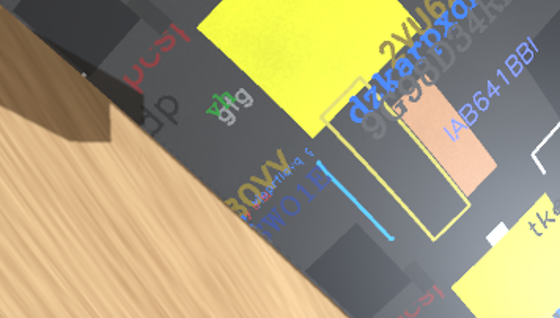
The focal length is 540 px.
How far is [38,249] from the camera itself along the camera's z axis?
0.460ft

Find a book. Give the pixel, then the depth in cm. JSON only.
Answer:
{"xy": [378, 57], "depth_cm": 13.1}

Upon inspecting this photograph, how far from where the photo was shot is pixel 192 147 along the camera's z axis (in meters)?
0.13

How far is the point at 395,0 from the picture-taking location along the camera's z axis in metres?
0.13

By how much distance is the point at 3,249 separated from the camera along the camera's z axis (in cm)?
13.9

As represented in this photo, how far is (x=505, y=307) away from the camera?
155 mm

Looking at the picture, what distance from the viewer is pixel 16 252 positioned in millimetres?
140

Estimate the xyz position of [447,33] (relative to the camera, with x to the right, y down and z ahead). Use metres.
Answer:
(0.043, -0.032, 0.132)

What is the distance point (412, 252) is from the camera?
0.14 m

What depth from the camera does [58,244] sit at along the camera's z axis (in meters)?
0.14
